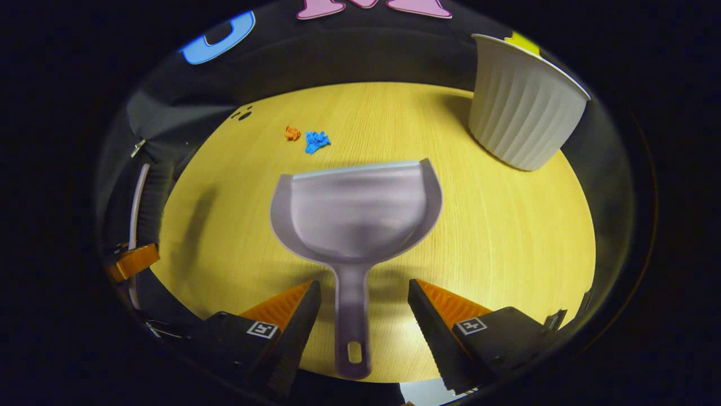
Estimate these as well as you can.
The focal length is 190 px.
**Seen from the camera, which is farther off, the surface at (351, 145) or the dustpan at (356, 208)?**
surface at (351, 145)

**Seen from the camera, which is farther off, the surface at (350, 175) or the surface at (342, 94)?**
surface at (342, 94)

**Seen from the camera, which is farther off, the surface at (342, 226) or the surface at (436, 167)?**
surface at (436, 167)

